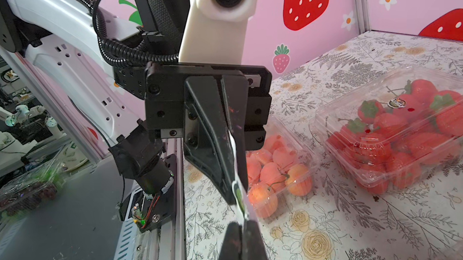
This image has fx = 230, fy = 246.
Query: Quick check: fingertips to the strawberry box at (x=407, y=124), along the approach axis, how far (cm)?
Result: roughly 21.1 cm
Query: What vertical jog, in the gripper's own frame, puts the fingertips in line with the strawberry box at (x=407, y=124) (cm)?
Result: 7.1 cm down
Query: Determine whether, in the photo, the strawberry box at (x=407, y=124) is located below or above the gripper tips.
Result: above
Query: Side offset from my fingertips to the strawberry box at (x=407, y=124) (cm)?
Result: 22.9 cm to the right
